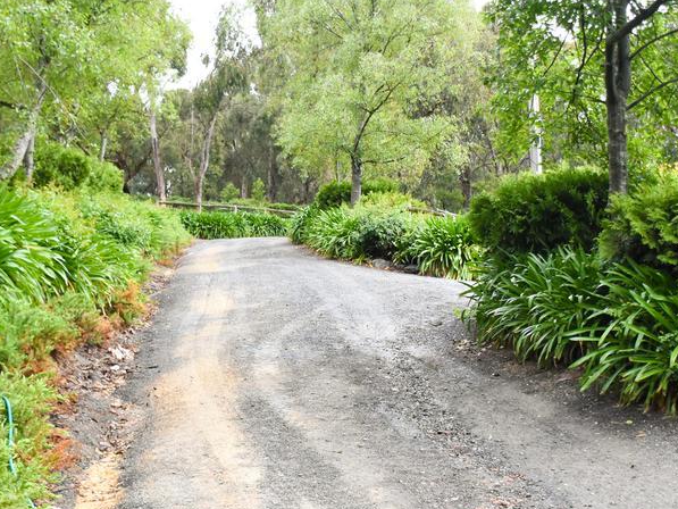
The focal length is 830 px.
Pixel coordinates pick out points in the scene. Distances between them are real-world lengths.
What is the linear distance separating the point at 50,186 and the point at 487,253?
8655 mm

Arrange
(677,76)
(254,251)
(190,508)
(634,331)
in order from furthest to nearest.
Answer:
(254,251) → (677,76) → (634,331) → (190,508)

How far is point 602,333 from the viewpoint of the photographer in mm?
6139

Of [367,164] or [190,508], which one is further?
[367,164]

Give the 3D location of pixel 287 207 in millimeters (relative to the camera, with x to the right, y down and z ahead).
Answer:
(-2427, -2218, 39166)

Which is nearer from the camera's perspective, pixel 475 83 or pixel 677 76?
pixel 677 76

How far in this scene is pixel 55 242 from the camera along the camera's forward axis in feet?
27.1

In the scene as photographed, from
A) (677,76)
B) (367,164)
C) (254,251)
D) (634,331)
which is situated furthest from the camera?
(367,164)

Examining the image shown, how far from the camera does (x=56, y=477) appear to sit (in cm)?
467

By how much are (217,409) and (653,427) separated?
311 cm

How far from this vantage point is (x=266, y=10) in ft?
123

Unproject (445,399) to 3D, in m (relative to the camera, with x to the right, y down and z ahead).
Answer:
(0.83, 1.13, 6.42)

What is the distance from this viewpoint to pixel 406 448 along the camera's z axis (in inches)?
217

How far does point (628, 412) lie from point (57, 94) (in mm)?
12310

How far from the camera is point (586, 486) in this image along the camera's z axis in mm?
4733

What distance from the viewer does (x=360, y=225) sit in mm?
16726

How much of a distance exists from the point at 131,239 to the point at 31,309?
23.7ft

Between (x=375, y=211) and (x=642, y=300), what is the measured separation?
12.1 metres

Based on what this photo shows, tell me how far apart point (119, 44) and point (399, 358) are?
1029 centimetres

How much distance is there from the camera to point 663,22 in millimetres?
7963

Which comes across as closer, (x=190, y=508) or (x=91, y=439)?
(x=190, y=508)

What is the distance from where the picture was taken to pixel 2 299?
6492mm

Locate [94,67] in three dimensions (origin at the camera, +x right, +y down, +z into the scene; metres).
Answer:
(-3.79, -2.90, 12.85)
